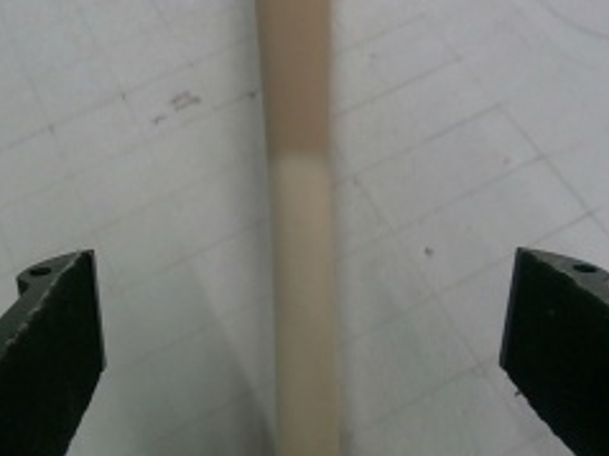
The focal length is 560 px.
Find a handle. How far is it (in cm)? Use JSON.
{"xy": [304, 212], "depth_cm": 14.9}
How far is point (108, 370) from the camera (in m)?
0.139
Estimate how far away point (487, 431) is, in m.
0.127
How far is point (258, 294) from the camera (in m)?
0.143
